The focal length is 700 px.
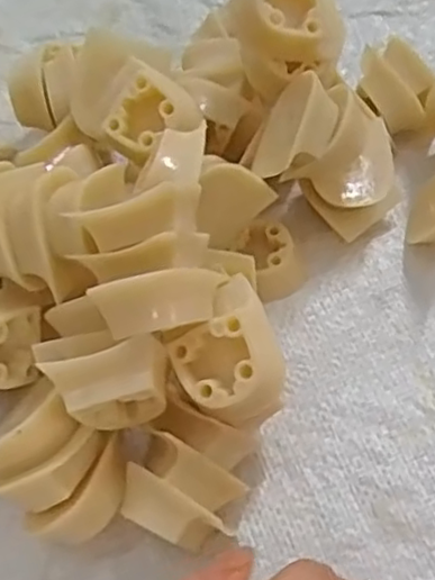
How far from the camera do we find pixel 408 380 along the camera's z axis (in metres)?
0.306

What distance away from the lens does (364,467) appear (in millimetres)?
289

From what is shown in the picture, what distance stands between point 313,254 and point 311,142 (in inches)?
2.68

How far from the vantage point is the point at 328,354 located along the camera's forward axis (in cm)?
31.4

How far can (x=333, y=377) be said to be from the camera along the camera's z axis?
30.9 cm

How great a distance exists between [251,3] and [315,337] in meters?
0.146

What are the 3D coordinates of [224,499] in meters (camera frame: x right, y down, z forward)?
(0.003, 0.077, 0.262)

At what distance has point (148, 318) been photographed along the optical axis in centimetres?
23.3

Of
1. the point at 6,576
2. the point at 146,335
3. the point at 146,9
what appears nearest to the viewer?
the point at 146,335

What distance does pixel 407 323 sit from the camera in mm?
318

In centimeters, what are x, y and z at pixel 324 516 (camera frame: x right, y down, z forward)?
(4.3, 9.0, 28.2)

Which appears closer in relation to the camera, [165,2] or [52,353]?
[52,353]

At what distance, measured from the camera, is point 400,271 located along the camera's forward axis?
329 millimetres

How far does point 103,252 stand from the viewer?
0.241m

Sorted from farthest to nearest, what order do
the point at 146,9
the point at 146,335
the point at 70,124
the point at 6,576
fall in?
the point at 146,9, the point at 70,124, the point at 6,576, the point at 146,335

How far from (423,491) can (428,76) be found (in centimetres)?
19.7

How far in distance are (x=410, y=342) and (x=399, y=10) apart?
20.9 cm

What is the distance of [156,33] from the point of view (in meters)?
0.410

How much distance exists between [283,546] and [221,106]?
0.643 feet

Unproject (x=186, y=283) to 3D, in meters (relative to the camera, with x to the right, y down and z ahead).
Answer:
(-0.010, -0.002, 0.238)

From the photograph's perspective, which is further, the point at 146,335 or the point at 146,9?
the point at 146,9

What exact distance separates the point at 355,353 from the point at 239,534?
92mm

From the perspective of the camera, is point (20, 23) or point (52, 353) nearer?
point (52, 353)
